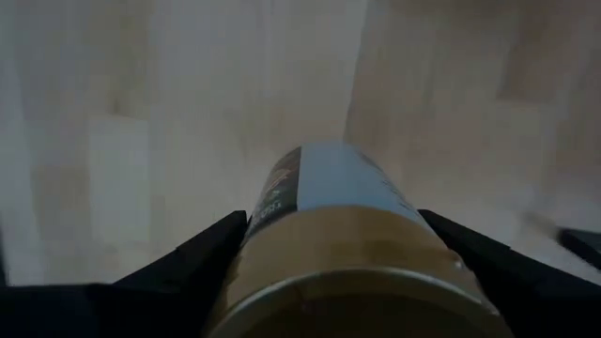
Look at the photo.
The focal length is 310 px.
Give an estimate of the distance between pixel x=58, y=24 and pixel x=130, y=25. Report lengths in meters. Answer in JSON.

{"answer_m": 0.047}

Report the depth value at pixel x=124, y=130. Report lengths in meters. Answer in JSON.

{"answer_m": 0.207}

Now find how far pixel x=124, y=130 is from pixel x=265, y=171. Report lengths in meters. Answer in JSON.

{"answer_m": 0.101}

Looking at this photo, what's the depth of pixel x=265, y=171 in meters? Answer in JSON.

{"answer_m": 0.209}

What's the camera depth reading for pixel x=10, y=49 in meters? Answer in JSON.

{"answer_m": 0.196}

How far does the camera sit from pixel x=130, y=25 in meters? Answer in JSON.

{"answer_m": 0.187}

